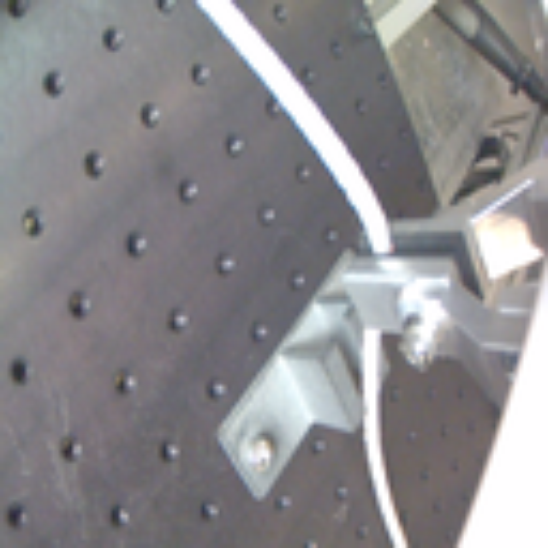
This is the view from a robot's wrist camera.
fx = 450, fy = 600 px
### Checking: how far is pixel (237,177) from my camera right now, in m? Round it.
Approximately 0.17m

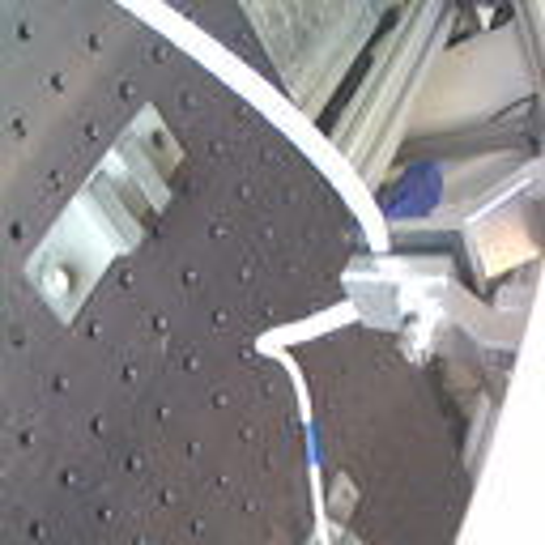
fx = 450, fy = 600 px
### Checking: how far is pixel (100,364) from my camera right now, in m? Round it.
Approximately 0.20m

